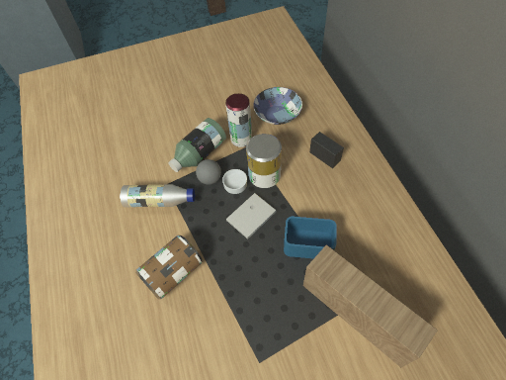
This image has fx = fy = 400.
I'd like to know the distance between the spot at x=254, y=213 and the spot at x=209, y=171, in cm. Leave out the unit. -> 13.5
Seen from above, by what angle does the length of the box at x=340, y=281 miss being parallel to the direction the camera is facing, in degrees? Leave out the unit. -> 43
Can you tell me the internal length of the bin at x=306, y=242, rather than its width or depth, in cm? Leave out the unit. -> 9.2
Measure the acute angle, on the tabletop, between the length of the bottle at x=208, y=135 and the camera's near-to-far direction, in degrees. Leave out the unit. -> 45
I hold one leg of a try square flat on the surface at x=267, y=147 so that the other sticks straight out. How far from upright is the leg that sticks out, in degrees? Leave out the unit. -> 0
